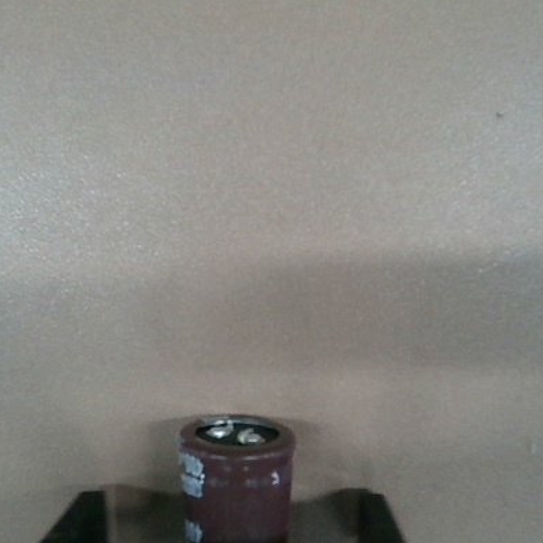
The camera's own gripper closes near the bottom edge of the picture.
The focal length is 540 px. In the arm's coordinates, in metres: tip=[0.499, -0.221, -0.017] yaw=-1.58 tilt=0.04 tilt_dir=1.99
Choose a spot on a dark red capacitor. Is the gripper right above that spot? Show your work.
Dark red capacitor: pixel (236, 525)
Where the gripper would land: (231, 531)
Offset right in the picture: about 0.005 m
Offset up in the picture: about 0.021 m
Picture right, in the arm's axes = (cos(yaw), sin(yaw)) = (cos(-1.58), sin(-1.58)) = (-0.009, -1.000)
Picture up, in the arm's axes = (-sin(yaw), cos(yaw)) = (1.000, -0.009)
Move = offset right * picture right + offset up * picture up = 0.005 * (-0.009, -1.000) + 0.021 * (1.000, -0.009) = (0.021, -0.005) m
New position = tip + move = (0.499, -0.221) + (0.021, -0.005) = (0.520, -0.226) m
Distance to move = sqrt(0.021^2 + (-0.005)^2) = 0.022 m
Lined up (within 0.02 m)? 0.022 >= 0.02, so no
